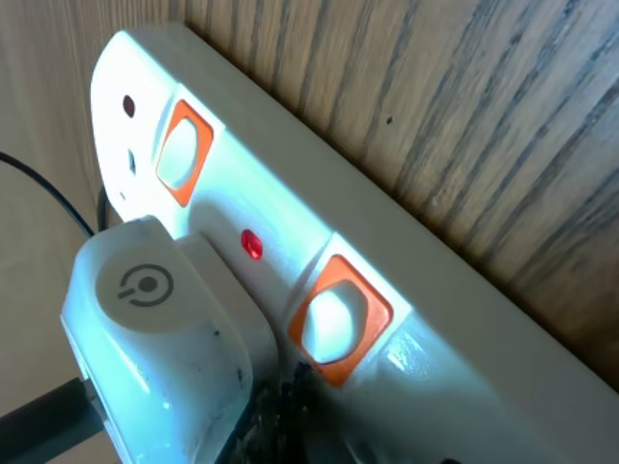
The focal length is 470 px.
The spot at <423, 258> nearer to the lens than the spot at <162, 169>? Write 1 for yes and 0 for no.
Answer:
1
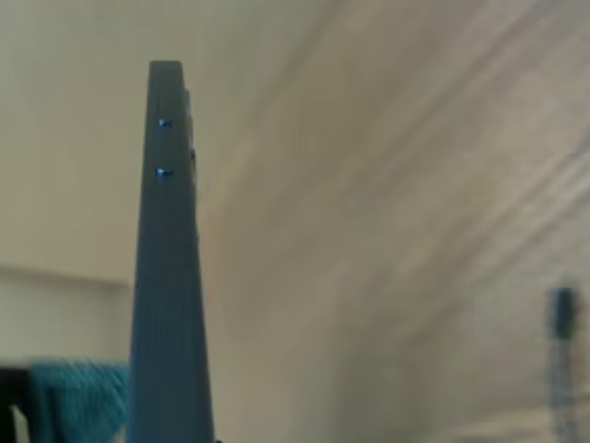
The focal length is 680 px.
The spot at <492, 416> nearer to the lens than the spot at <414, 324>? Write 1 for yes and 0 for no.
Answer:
1
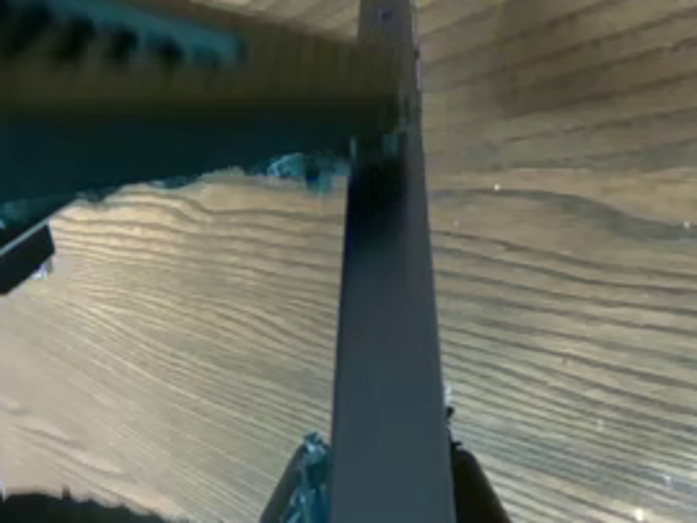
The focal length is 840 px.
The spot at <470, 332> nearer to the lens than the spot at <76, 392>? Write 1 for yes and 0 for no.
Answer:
1
